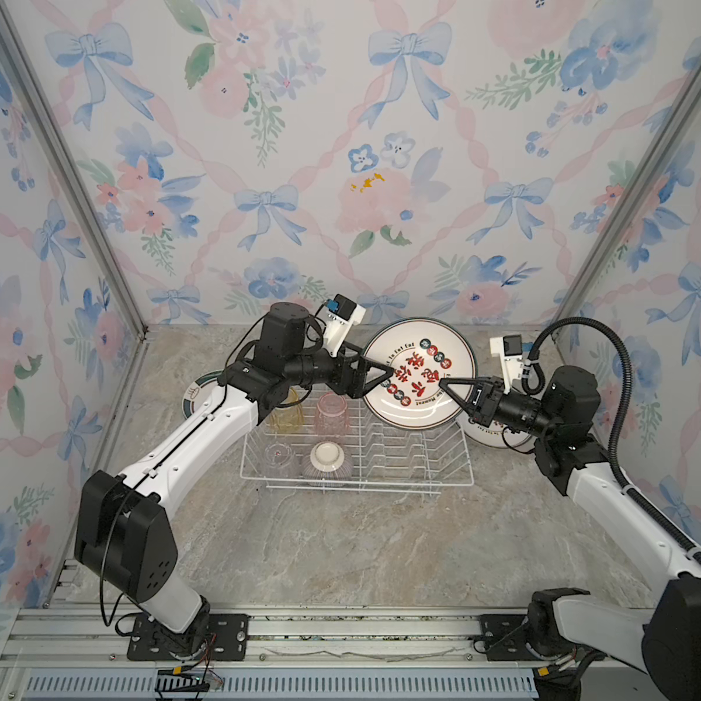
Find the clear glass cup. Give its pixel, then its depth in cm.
(277, 454), 86.1 cm
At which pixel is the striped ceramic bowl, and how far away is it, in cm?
(327, 457), 89.3 cm
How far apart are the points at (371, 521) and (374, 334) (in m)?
0.403
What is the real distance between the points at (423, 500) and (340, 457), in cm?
19.9
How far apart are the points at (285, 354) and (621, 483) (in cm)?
45.8
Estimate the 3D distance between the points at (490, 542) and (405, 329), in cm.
47.9
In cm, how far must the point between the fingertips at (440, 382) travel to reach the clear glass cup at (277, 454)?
34.4
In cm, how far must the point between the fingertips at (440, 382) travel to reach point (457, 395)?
3.5
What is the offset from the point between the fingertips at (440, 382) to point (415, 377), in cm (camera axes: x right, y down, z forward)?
-4.5, -0.8, -0.3
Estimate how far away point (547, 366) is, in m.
1.148
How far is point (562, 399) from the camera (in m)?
0.615
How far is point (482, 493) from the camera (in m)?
0.928
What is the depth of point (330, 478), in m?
0.882
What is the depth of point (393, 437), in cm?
101.0
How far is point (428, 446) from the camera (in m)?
0.982
